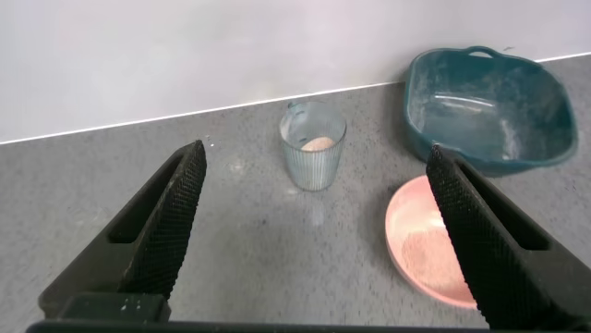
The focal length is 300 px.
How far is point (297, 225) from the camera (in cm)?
40.7
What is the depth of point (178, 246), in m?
0.093
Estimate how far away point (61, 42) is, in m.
0.408
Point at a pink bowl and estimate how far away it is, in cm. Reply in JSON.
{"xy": [419, 243], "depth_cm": 37.3}
